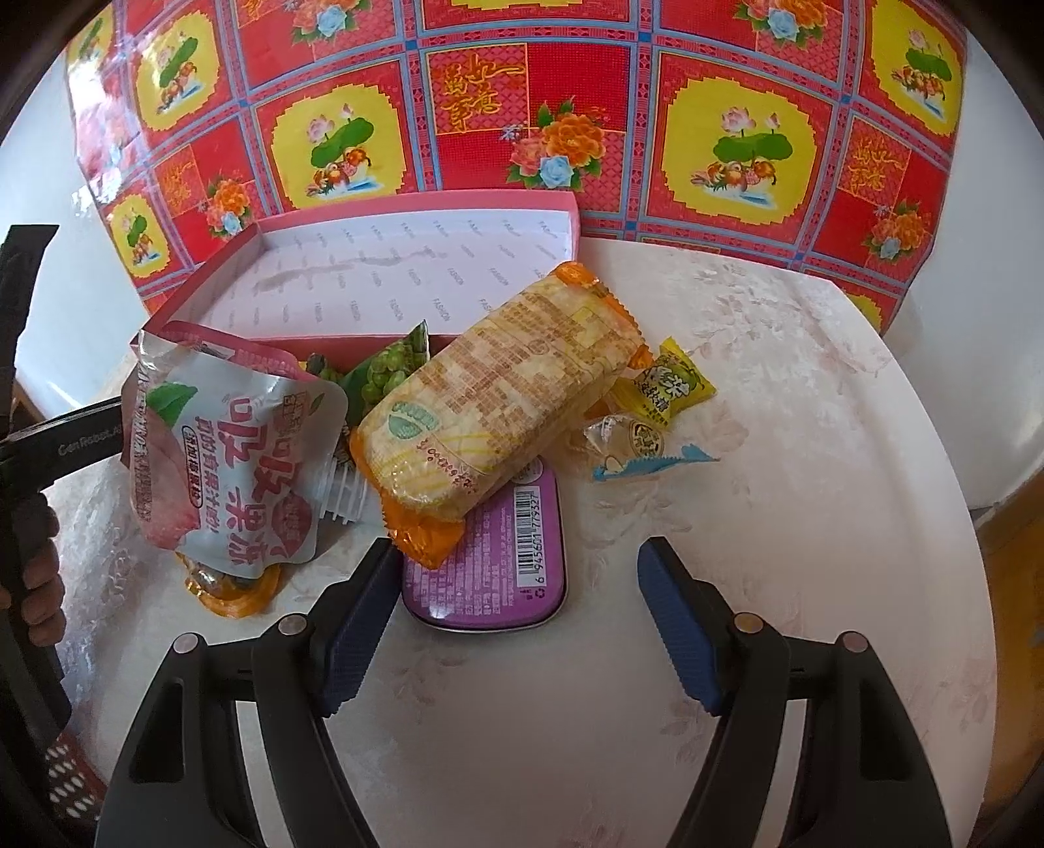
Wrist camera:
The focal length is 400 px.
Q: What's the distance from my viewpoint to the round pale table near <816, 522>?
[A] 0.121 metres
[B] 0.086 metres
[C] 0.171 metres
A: A
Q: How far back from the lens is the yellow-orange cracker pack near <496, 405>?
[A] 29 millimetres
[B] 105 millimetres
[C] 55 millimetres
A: B
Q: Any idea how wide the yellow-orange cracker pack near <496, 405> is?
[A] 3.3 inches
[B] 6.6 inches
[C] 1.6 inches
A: C
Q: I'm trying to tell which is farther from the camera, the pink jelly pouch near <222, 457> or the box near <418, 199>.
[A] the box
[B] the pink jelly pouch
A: A
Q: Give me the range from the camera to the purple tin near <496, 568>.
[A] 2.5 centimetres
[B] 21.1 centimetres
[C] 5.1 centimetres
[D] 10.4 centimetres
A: D
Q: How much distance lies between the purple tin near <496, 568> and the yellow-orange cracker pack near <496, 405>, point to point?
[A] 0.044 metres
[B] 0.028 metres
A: A
